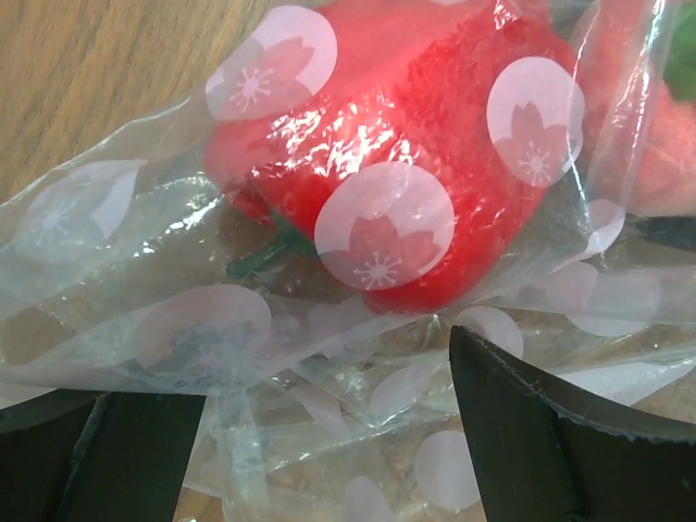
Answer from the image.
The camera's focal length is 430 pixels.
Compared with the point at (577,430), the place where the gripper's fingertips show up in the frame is higher.
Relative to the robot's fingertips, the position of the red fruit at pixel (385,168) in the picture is higher.
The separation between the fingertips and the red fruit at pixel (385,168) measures 2.8in.
